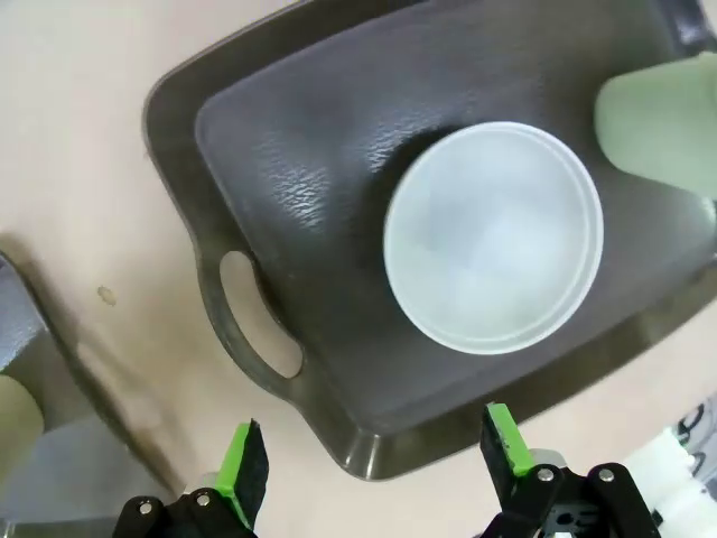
Q1. Point to a bowl.
A1. (x=493, y=238)

Q2. How far is the spot at (x=486, y=192) from where the picture was taken?
A2. Looks like 216 millimeters.

